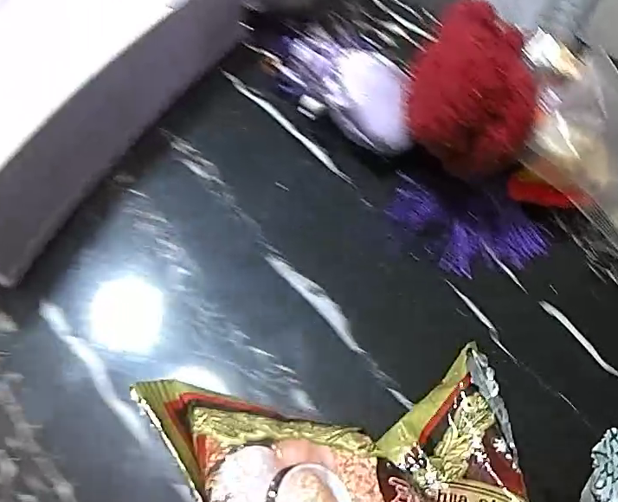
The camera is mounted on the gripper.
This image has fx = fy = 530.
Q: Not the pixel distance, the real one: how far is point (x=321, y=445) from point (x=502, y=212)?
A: 21.3 centimetres
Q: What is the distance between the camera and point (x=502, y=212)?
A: 26.9 centimetres
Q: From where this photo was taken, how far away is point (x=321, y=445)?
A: 8.9 centimetres
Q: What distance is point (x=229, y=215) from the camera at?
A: 26.0 centimetres
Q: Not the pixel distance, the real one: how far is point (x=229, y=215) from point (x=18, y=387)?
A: 13.0 centimetres
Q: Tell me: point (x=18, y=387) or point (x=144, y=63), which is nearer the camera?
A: point (x=18, y=387)
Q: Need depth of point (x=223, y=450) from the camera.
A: 8.6 centimetres
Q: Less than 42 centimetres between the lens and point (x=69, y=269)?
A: yes
